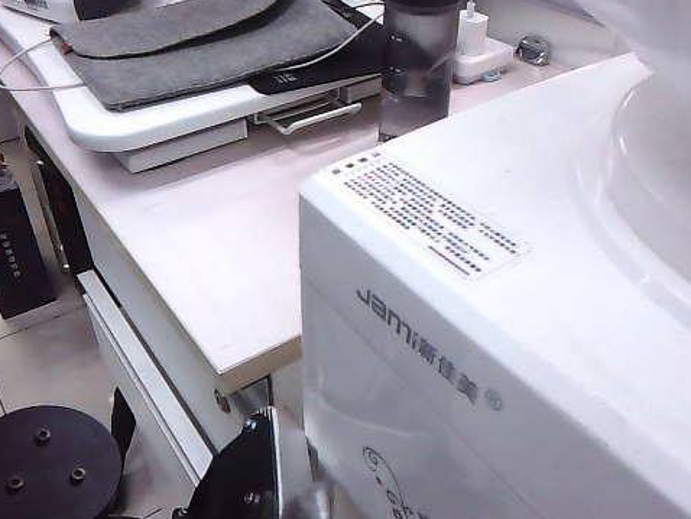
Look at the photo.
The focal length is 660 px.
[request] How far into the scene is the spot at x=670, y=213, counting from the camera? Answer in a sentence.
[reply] The spot at x=670, y=213 has a depth from the camera of 20.1 centimeters.
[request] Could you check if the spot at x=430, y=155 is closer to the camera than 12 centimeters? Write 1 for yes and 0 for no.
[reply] 0
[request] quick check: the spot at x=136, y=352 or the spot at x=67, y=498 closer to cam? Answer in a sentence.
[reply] Comparing the spot at x=136, y=352 with the spot at x=67, y=498, the nearer to the camera is the spot at x=67, y=498.
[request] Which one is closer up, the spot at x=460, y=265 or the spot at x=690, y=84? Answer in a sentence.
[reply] Between the spot at x=460, y=265 and the spot at x=690, y=84, the one closer to the camera is the spot at x=690, y=84.
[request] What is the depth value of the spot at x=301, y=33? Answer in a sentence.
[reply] The depth of the spot at x=301, y=33 is 71.2 centimeters.
